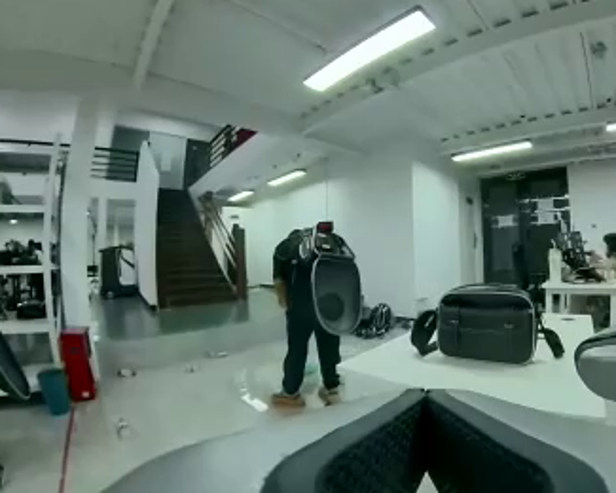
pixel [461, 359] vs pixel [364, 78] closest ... Pixel [461, 359].
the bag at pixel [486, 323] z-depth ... 0.54 metres.
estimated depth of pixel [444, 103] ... 2.93 metres.
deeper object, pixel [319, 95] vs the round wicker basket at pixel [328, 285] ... Not in view.
